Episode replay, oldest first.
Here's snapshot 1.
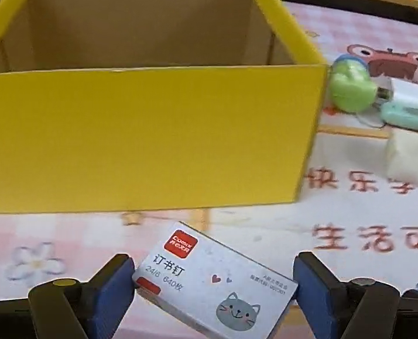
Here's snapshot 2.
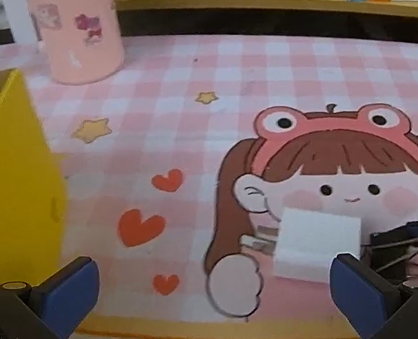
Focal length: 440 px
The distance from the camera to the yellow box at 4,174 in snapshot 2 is 21.3 centimetres.
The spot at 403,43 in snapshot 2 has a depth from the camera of 46.7 centimetres.
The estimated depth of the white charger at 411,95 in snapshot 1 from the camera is 42.0 centimetres.
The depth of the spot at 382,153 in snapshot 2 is 33.6 centimetres.
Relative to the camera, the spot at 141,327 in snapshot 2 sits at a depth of 24.6 centimetres.
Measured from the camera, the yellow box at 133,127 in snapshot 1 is 26.1 centimetres away.
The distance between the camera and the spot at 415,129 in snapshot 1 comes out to 41.0 centimetres.
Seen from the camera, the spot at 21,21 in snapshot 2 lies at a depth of 51.4 centimetres.
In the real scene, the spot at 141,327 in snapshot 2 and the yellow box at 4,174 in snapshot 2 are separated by 11.7 centimetres, point to point.
